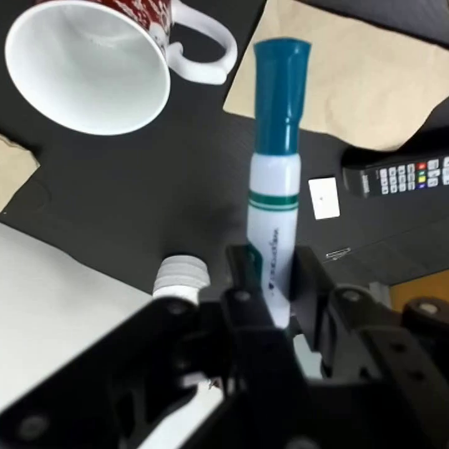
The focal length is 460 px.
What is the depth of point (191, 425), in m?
0.753
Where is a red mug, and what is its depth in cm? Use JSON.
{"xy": [88, 69], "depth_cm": 31.4}
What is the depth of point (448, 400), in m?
0.080
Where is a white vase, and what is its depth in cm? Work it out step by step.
Position in the image: (182, 275)
Opposite edges: (156, 274), (209, 282)
Span in pixels = √((209 − 156)² + (282 − 274)²) = 54 px
True span ≈ 7.3 cm
Depth = focal length × true span / span in pixels = 460 × 7.3 / 54 = 62.2 cm
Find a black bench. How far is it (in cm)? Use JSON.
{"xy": [132, 193], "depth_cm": 51.1}
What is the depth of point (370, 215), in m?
0.518
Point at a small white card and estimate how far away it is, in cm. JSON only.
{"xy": [323, 199], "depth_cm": 49.7}
